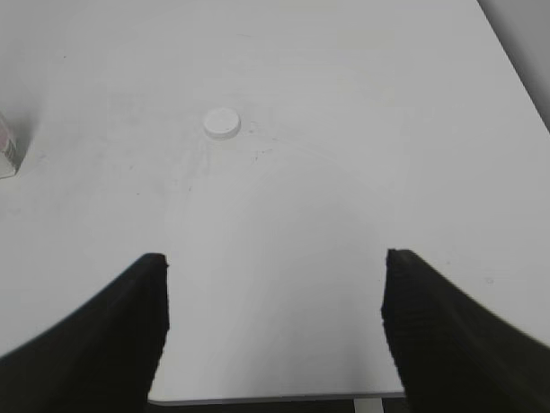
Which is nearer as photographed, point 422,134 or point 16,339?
point 16,339

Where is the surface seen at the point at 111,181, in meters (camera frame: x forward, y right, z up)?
(0.434, -0.159, 0.025)

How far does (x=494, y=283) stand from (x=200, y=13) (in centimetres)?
48.8

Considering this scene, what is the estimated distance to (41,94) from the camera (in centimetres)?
50.7

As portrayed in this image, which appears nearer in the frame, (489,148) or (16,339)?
(16,339)

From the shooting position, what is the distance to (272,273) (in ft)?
1.23

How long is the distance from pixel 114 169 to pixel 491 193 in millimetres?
367

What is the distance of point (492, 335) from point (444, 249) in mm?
326

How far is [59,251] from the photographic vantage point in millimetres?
390

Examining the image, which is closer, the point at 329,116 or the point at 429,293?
the point at 429,293

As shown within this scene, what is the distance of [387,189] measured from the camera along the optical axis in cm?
42.5

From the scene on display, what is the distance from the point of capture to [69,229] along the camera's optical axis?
0.40 metres

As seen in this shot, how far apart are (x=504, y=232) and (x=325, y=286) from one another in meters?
0.17

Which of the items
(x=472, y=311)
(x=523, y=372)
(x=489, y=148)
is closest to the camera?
(x=523, y=372)

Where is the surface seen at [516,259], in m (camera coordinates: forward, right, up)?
(0.380, 0.207, -0.045)

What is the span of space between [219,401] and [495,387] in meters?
0.29

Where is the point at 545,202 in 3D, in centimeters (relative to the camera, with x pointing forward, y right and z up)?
(41.3, 25.3, 0.4)

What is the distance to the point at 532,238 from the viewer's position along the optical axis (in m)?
0.39

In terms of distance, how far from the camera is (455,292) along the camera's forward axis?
0.10 metres

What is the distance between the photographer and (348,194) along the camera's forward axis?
421mm

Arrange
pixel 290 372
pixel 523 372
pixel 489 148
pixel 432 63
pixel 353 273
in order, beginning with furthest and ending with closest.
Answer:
pixel 432 63
pixel 489 148
pixel 353 273
pixel 290 372
pixel 523 372

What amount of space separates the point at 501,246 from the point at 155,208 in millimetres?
314

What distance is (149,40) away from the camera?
56.1 cm
